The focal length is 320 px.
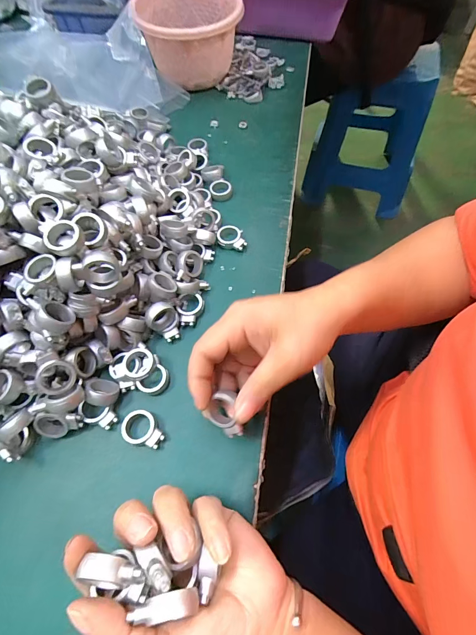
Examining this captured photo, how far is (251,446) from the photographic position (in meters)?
0.257

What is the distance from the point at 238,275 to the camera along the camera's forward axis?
33.6 cm

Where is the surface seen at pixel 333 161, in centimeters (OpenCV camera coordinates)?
(39.8, -64.3, 131.3)

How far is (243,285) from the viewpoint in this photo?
330 mm

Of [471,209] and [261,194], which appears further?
[261,194]

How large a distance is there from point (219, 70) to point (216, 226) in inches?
11.46

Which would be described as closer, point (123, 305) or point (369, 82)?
point (123, 305)

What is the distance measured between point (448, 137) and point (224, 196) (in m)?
1.421

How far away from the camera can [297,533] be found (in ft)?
1.288

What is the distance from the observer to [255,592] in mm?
184

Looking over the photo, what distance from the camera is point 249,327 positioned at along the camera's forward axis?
21.8 cm

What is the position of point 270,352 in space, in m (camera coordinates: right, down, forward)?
(0.022, 0.023, 0.218)

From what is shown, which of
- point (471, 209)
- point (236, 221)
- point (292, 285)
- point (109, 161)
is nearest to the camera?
point (471, 209)

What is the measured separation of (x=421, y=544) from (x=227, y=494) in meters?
0.131

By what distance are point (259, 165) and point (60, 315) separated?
0.974ft

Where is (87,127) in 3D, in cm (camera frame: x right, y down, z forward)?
(-14.9, -19.0, 32.9)

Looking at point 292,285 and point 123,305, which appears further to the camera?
point 292,285

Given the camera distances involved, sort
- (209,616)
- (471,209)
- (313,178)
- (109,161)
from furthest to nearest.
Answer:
(313,178) → (109,161) → (471,209) → (209,616)

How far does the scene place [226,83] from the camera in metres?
0.494

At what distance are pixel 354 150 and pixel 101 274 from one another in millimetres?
1343

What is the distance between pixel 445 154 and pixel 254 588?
63.32 inches

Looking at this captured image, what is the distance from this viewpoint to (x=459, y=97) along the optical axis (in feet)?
4.515

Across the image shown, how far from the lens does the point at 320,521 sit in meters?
0.406
